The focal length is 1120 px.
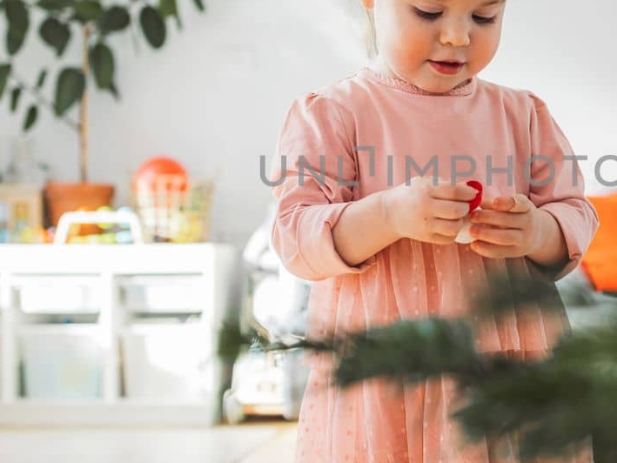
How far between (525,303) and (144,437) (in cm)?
346

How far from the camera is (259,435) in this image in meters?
3.55

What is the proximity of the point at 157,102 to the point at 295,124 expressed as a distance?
335cm

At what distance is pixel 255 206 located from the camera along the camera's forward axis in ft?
14.3

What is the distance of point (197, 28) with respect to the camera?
4.38 meters

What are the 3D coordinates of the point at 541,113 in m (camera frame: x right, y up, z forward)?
(0.26, 0.13, 1.21)

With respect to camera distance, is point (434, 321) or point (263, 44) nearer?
point (434, 321)

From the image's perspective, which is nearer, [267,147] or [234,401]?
[234,401]

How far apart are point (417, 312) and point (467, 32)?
0.27 m

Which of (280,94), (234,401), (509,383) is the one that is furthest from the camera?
(280,94)

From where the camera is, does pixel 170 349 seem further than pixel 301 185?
Yes

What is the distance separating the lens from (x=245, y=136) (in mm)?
4372

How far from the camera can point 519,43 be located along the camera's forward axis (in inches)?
164

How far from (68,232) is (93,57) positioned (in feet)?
2.12

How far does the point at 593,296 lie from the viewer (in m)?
0.23

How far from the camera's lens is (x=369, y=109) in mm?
1142

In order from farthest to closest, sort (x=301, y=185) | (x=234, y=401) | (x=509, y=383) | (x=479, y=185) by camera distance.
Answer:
(x=234, y=401)
(x=301, y=185)
(x=479, y=185)
(x=509, y=383)

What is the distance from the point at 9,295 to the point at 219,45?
4.01ft

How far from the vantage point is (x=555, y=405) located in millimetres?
237

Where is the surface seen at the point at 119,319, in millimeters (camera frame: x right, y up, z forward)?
(-629, -295, 3926)

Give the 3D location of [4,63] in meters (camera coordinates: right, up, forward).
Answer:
(-1.08, 0.60, 4.15)

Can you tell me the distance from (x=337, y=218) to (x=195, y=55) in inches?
137

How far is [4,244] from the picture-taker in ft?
13.0
